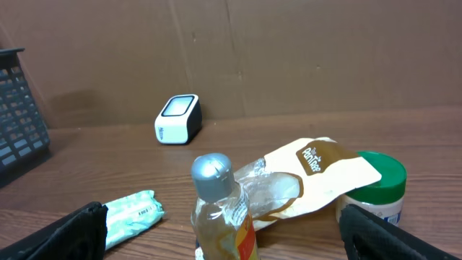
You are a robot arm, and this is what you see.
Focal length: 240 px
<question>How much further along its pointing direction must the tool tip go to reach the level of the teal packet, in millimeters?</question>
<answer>192</answer>
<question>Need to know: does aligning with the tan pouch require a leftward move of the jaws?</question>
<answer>no</answer>
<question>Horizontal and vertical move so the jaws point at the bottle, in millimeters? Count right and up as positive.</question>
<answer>[-7, -62]</answer>
